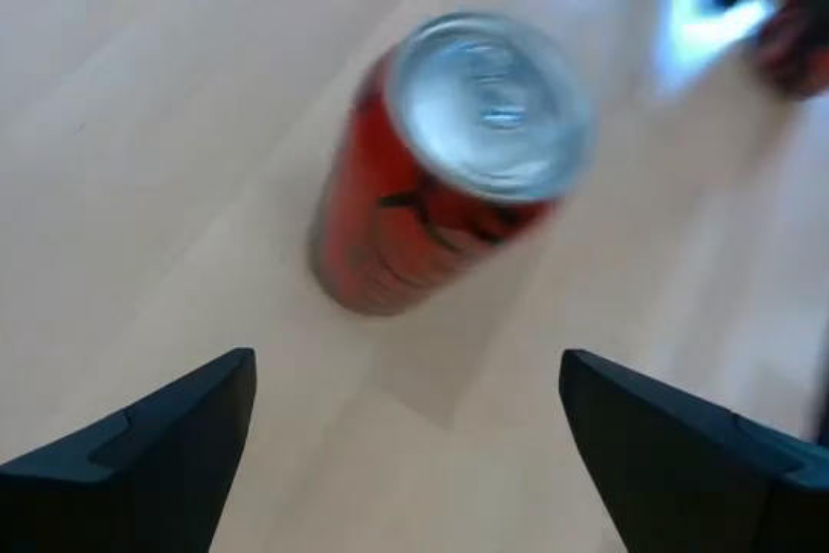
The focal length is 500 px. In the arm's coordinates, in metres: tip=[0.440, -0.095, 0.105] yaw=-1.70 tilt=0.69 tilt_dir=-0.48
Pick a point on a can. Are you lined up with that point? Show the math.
Can: at (464, 151)
Spot straight below the gripper: (312, 399)
Gap right in the picture ≈ 0.015 m
Gap up in the picture ≈ 0.053 m
Picture right, in the arm's axes = (cos(yaw), sin(yaw)) = (cos(-1.70), sin(-1.70)) = (-0.129, -0.992)
Picture up, in the arm's axes = (-sin(yaw), cos(yaw)) = (0.992, -0.129)
Move = gap right × picture right + gap up × picture up = 0.015 × (-0.129, -0.992) + 0.053 × (0.992, -0.129) = (0.051, -0.022) m
Target = tip + move = (0.440, -0.095) + (0.051, -0.022) = (0.491, -0.117) m
Distance to move = √(0.051² + (-0.022)²) = 0.056 m
Lined up (within 0.02 m)? 0.056 ≥ 0.02, so no
